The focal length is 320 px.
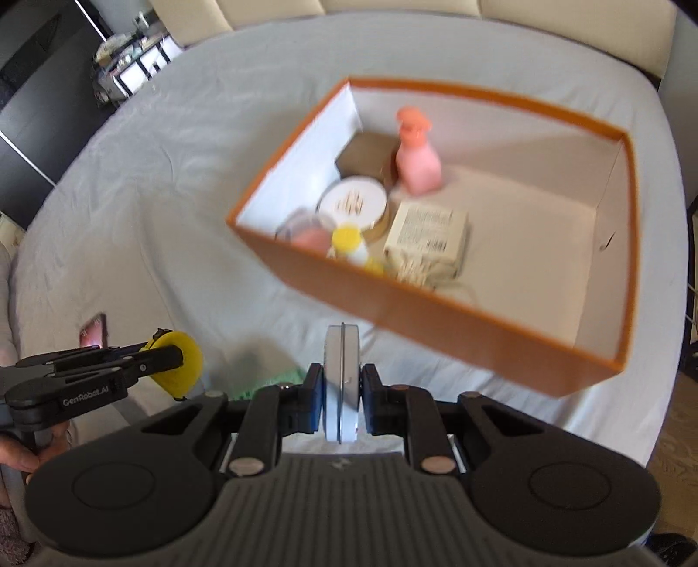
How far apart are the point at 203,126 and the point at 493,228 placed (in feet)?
1.948

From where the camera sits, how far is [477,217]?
310 mm

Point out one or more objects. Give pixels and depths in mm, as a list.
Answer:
- orange box (480,332): 176 mm
- cream packet (429,238): 281 mm
- round white tin (352,202): 324 mm

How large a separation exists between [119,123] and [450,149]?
1.180 m

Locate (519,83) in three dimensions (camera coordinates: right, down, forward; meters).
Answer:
(0.276, -0.334, 0.383)

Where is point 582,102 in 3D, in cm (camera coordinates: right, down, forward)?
(36.8, -29.9, 33.9)

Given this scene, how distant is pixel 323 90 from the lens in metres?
0.495

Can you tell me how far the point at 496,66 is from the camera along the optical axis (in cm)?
41.5

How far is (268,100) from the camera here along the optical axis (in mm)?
537

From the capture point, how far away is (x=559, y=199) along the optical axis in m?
0.287

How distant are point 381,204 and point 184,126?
0.577 m

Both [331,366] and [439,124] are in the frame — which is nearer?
[331,366]

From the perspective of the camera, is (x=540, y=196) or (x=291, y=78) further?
(x=291, y=78)

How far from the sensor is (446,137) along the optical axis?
12.22 inches

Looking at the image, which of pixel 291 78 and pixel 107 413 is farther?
pixel 291 78

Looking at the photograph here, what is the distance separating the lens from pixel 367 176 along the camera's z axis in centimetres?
33.3

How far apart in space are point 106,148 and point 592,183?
1.206 meters

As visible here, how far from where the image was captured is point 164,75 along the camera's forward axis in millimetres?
939
